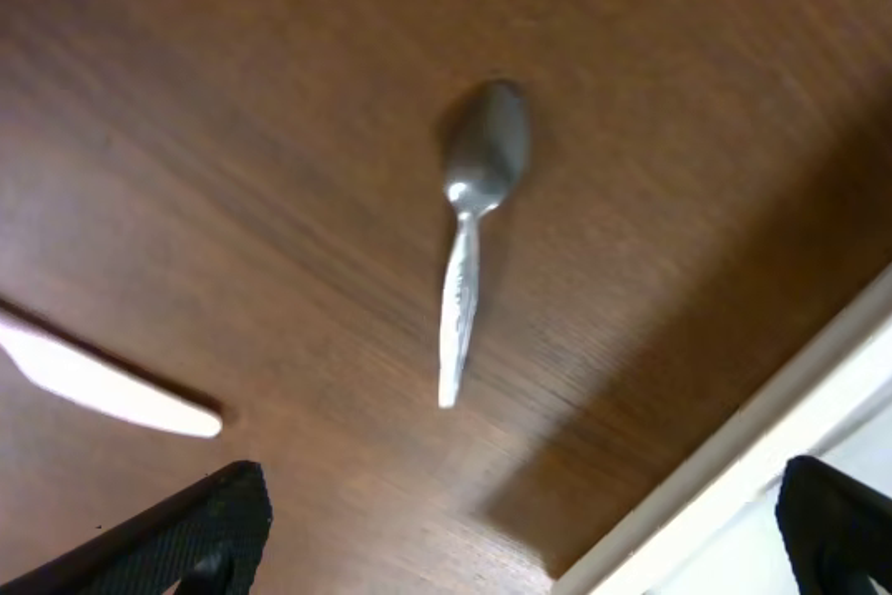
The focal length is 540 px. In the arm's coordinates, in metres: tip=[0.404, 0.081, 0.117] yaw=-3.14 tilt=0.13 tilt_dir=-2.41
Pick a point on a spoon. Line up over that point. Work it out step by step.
Spoon: pixel (469, 230)
Where the gripper would land: (495, 267)
Gap right in the image ~ -0.010 m
Gap up in the image ~ 0.015 m
Image right, in the arm's axes = (cos(yaw), sin(yaw)) = (cos(-3.14), sin(-3.14)) = (-1.000, -0.002)
Image up, in the arm's axes = (-sin(yaw), cos(yaw)) = (0.002, -1.000)
Move = gap right * image right + gap up * image up = -0.010 * (-1.000, -0.002) + 0.015 * (0.002, -1.000) = (0.010, -0.015) m
New position = tip + move = (0.404, 0.081) + (0.010, -0.015) = (0.414, 0.066) m
Length of the move = sqrt(0.010**2 + (-0.015)**2) = 0.018 m
Already lined up (within 0.02 m)? 0.018 < 0.02, so yes
